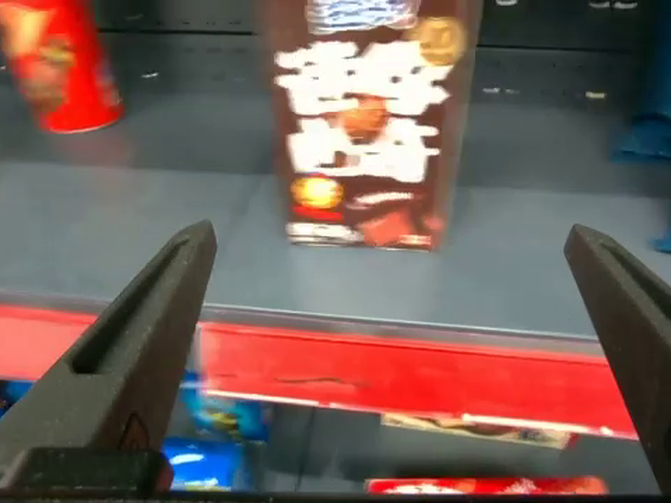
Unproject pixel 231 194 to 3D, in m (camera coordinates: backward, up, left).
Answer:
(-0.328, 0.040, 0.073)

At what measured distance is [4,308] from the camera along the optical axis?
261 mm

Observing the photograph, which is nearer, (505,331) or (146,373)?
(146,373)

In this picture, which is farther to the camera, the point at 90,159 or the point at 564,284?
the point at 90,159

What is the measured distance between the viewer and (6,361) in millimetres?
269

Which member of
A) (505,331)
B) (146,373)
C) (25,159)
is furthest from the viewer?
(25,159)

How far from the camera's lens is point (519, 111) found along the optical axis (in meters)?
0.416

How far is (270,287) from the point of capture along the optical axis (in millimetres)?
255

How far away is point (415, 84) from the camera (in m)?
0.206

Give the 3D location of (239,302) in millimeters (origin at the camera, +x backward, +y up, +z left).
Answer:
(-247, -27, 51)

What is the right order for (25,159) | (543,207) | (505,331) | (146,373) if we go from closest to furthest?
(146,373) → (505,331) → (543,207) → (25,159)

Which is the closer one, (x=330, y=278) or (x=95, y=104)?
(x=330, y=278)

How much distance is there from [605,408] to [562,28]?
338 millimetres

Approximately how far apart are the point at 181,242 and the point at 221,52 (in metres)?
0.400

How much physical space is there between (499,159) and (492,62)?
0.442ft

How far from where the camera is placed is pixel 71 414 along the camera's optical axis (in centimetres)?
6.8

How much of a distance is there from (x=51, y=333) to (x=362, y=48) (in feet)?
0.729

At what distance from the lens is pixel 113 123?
0.421m

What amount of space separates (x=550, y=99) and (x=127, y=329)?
0.447m

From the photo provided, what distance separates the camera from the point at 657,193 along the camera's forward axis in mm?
312

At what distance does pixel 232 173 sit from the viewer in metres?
0.349

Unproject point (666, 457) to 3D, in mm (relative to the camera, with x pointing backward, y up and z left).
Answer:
(-78, -37, -59)

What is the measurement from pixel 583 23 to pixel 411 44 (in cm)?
29.7
